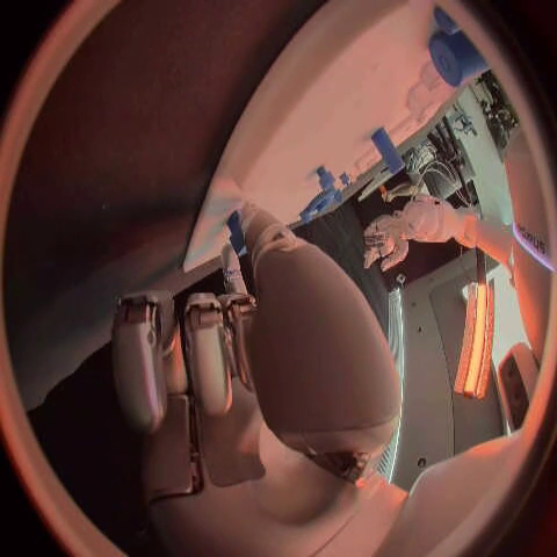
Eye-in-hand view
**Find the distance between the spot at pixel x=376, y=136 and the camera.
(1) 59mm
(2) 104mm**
2

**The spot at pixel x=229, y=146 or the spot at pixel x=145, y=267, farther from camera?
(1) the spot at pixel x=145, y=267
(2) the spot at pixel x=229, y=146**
1

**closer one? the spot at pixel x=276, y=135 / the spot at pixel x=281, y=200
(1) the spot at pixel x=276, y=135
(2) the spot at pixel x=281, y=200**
1

